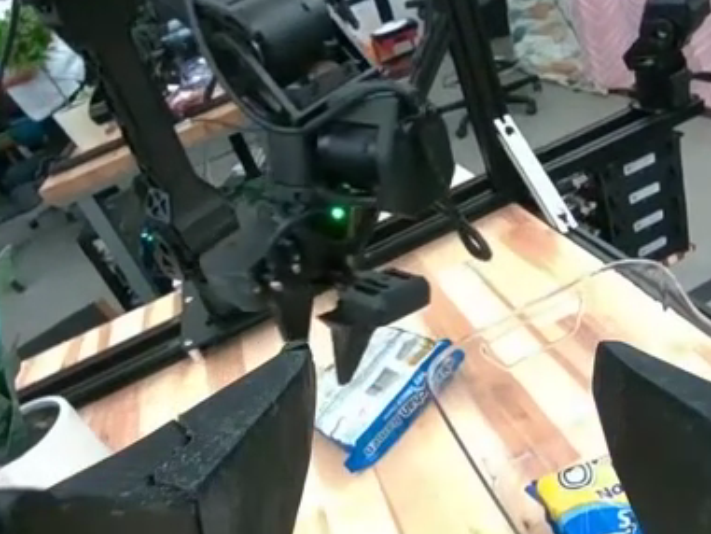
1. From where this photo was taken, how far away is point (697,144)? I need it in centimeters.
252.9cm
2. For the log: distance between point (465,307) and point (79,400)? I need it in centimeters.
44.8cm
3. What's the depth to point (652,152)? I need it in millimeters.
764mm
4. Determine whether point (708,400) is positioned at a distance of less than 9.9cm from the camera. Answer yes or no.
yes
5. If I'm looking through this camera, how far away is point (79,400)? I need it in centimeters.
70.4cm
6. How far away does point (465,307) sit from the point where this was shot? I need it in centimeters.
59.9cm
